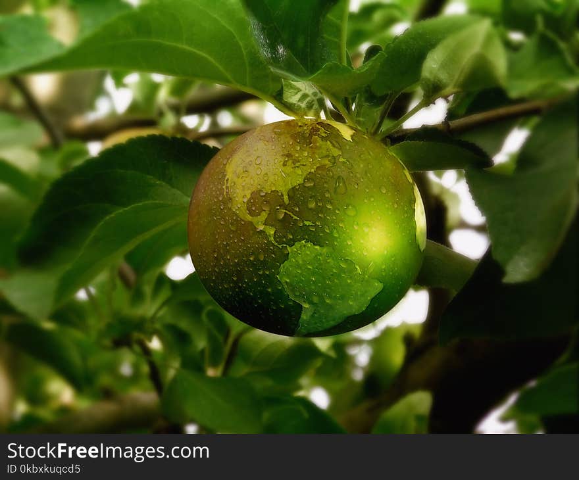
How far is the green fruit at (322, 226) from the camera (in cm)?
48.4
